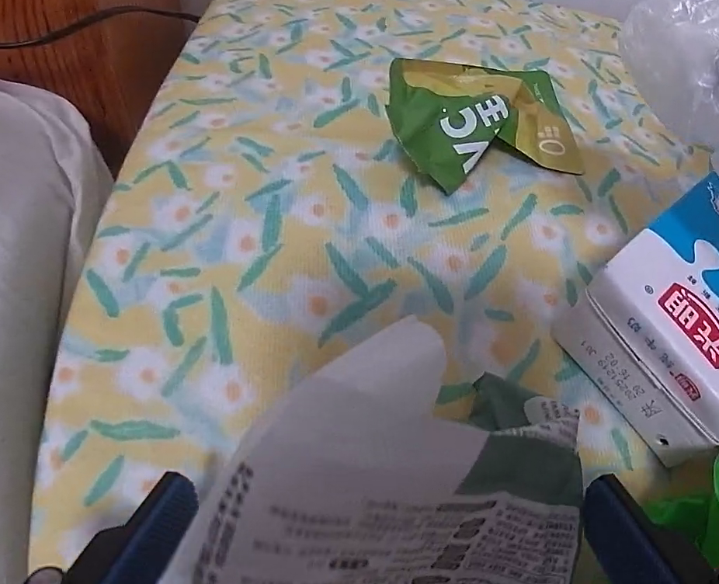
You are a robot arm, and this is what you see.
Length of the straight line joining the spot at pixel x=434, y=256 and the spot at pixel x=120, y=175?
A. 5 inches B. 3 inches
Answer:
A
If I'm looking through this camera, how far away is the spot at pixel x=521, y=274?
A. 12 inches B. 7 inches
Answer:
B
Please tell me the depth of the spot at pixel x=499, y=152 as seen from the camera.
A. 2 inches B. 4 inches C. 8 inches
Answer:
C
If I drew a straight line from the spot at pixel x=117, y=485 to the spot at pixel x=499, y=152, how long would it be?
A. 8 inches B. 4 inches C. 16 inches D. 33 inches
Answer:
A
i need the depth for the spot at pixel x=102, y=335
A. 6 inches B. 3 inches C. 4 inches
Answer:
A
